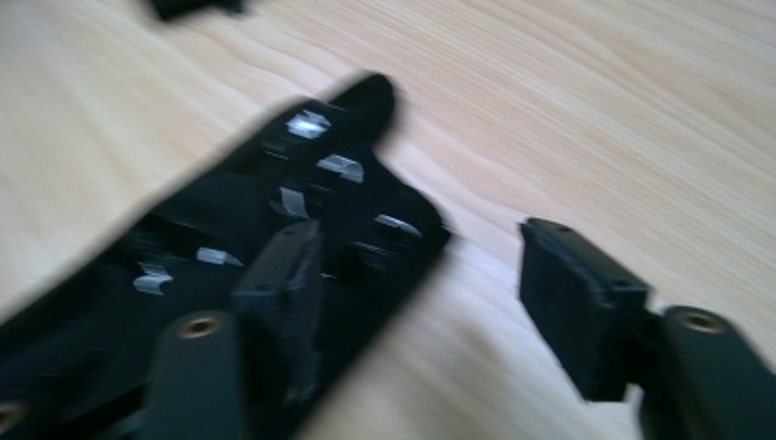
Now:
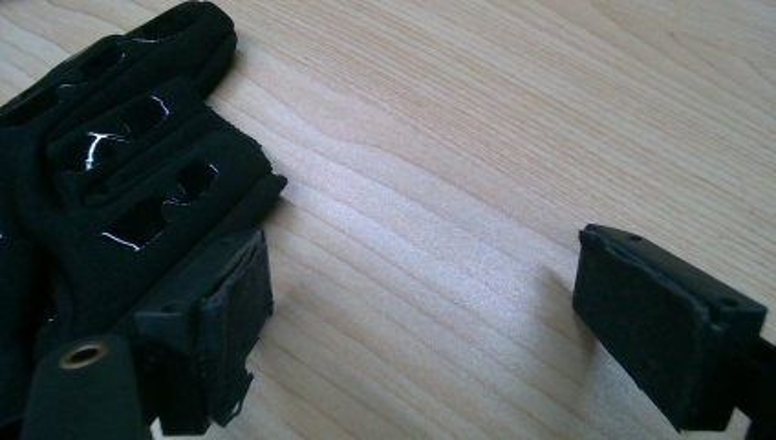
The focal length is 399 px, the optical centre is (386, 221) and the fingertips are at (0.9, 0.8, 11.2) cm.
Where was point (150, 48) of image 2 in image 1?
[343, 115]
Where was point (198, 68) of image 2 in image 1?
[377, 132]
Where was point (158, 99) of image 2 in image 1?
[351, 159]
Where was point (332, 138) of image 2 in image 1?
[485, 200]
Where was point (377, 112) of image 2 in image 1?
[523, 181]
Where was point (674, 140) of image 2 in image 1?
out of view
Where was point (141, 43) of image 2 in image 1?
[337, 110]
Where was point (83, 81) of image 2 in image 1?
[297, 141]
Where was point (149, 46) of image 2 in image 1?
[342, 113]
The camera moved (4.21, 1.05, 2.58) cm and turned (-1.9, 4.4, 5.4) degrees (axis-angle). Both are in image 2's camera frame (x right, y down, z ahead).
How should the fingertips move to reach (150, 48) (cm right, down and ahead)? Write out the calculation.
Match in image 1: (343, 115)
Lens distortion: small
Corrected for the turn = (343, 115) rotated by (1.9, -4.4, -5.4) degrees = (300, 105)
Disparity in x = 300 − 150 = 150 px
Pixels from centre = 300 − 386 = -86 px
Depth = (focal length × move right − pixels from centre × move ahead) / disparity = (399 × 4.21 − (-86) × 2.58) / 150 = (1679.79 − (-221.88)) / 150 = 1901.67 / 150 = 12.7 cm
Right of the camera = (x − centre x) × depth / focal length = (150 − 386) × 12.7 / 399 = -7.5 cm
Down from the camera = (y − centre y) × depth / focal length = (48 − 221) × 12.7 / 399 = -5.5 cm
From the fingertips = (right, down, depth) − fingertips = (-7.5, -5.5, 12.7) − (0.9, 0.8, 11.2) = (-8.4, -6.3, 1.5) cm
Would closing now pinch that exact spot? no
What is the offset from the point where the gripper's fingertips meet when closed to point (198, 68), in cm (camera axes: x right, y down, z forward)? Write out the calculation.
Match in image 1: (377, 132)
Lens distortion: small
Corrected for the turn = (377, 132) rotated by (1.9, -4.4, -5.4) degrees = (337, 120)
Disparity in x = 337 − 198 = 139 px
Pixels from centre = 337 − 386 = -49 px
Depth = (focal length × move right − pixels from centre × move ahead) / disparity = (399 × 4.21 − (-49) × 2.58) / 139 = (1679.79 − (-126.42)) / 139 = 1806.21 / 139 = 13.0 cm
Right of the camera = (x − centre x) × depth / focal length = (198 − 386) × 13.0 / 399 = -6.1 cm
Down from the camera = (y − centre y) × depth / focal length = (68 − 221) × 13.0 / 399 = -5.0 cm
From the fingertips = (right, down, depth) − fingertips = (-6.1, -5.0, 13.0) − (0.9, 0.8, 11.2) = (-7.0, -5.8, 1.8) cm
Would closing now pinch that exact spot? no
